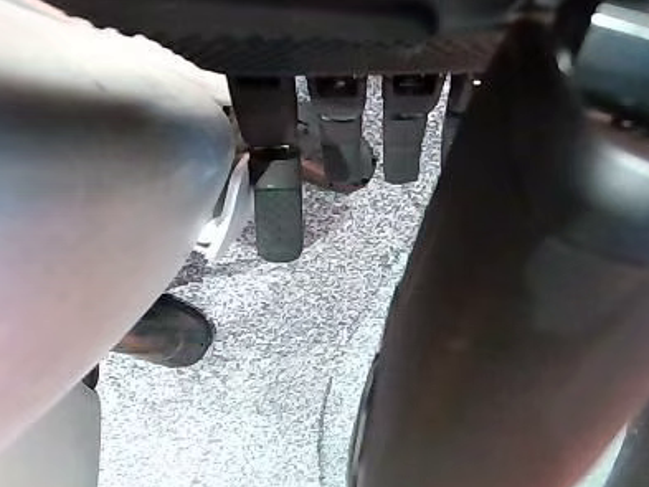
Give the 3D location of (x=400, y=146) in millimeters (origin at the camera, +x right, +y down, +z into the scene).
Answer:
(21, -27, 136)

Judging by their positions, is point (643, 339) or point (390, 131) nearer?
point (643, 339)

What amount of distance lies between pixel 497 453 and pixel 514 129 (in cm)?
4.7

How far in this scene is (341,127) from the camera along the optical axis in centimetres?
13.2

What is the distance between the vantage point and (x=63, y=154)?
7.3cm

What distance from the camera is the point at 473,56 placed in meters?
0.06

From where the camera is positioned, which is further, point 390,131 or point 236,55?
point 390,131

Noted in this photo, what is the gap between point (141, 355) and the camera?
538 mm

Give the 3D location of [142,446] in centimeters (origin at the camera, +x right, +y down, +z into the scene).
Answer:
(-20.4, 22.9, 60.9)

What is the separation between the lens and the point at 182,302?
55.2 cm

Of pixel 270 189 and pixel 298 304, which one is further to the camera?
pixel 298 304

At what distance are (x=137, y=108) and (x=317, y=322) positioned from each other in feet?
1.61

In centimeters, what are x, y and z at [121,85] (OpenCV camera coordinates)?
(-3.8, -3.0, 9.5)

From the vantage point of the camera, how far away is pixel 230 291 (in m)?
0.55

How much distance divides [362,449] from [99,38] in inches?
3.70

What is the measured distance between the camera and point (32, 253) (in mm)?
70

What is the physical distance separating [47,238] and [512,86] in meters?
0.06

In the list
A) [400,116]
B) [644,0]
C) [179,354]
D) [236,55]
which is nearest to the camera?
[644,0]

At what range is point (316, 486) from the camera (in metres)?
0.64

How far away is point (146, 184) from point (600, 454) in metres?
0.09

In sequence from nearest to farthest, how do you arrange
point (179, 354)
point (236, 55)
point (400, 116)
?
point (236, 55) < point (400, 116) < point (179, 354)

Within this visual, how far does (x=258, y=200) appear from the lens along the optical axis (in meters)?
0.14
